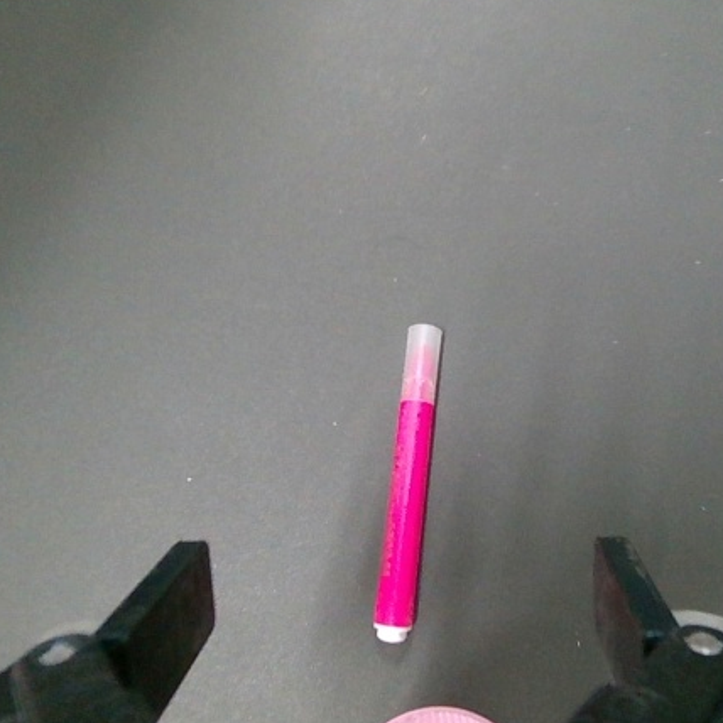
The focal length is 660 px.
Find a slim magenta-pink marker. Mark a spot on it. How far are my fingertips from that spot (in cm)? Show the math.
Where the fingertips would meet: at (405, 580), depth ≈ 16.4 cm
Slim magenta-pink marker: at (401, 558), depth ≈ 27.2 cm
Forward = object depth − fingertip depth = 27.2 − 16.4 = 10.8 cm
Right of the fingertips ≈ -0.8 cm
Down from the fingertips ≈ 3.1 cm
Total distance = √(forward² + right² + down²) = √(10.8² + (-0.8)² + 3.1²) = 11.3 cm
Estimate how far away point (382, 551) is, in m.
0.276
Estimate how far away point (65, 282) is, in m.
0.305
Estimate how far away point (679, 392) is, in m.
0.302
